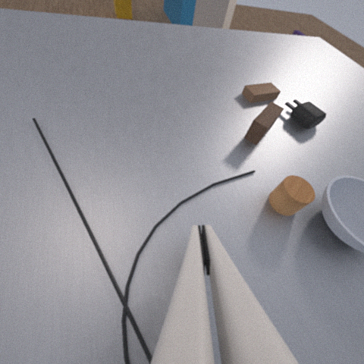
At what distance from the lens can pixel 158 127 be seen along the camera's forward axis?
0.246m

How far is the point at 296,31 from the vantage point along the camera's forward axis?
198.2cm

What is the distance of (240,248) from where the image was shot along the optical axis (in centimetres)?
17.2

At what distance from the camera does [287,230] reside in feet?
0.621

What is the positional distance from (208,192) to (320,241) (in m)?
0.122

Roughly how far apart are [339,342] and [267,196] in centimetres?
12.8

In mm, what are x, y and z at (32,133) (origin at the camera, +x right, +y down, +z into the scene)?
(-161, -53, 212)

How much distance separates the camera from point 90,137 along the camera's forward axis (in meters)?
0.220

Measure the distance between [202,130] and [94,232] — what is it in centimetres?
17.7

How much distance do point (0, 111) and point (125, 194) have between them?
17.9 centimetres

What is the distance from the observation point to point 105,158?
8.13 inches

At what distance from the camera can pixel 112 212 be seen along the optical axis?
6.89 inches

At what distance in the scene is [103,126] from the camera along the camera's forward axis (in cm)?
23.3

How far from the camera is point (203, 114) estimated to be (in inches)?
10.79

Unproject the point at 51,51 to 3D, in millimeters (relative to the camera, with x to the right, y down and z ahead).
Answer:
(-205, -205, 307)

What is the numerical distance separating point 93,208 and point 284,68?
468 mm

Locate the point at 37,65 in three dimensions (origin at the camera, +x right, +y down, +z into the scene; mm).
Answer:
(-206, -166, 281)
